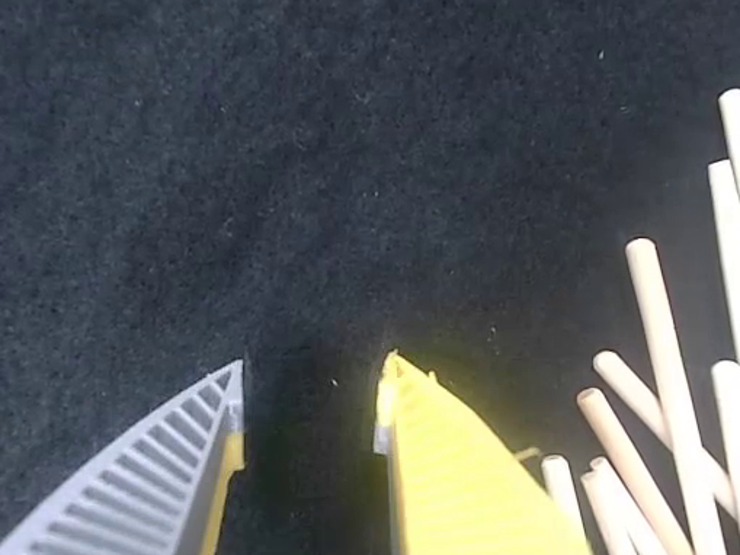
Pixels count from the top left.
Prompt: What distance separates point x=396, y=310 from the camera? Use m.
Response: 0.142m

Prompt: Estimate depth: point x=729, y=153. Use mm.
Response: 156mm

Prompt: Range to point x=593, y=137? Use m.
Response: 0.151m

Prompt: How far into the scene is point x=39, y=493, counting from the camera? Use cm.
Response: 12.9cm

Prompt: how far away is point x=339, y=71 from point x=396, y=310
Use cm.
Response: 5.2cm

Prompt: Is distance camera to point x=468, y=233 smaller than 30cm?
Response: Yes

